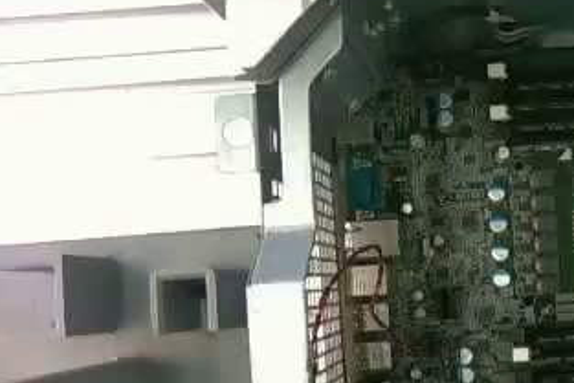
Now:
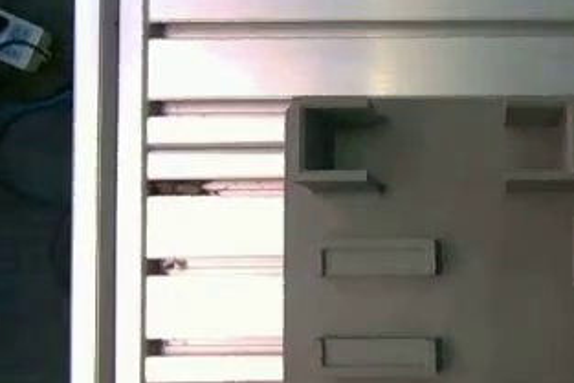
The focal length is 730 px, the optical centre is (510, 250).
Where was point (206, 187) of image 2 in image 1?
out of view
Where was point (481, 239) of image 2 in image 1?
out of view
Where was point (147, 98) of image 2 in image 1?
out of view
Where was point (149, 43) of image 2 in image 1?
out of view
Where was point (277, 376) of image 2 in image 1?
out of view
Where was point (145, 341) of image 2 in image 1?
out of view
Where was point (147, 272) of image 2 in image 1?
out of view
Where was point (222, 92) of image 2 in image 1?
out of view
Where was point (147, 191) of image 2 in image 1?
out of view
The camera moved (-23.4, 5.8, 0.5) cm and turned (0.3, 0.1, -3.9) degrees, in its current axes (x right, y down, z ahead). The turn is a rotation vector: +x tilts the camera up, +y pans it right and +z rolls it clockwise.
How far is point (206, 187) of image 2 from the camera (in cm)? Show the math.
In image 1: out of view, so can't triangulate
Estimated depth ~ 36.7 cm
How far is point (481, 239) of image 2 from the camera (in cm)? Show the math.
In image 1: out of view, so can't triangulate
Estimated depth ~ 35.4 cm
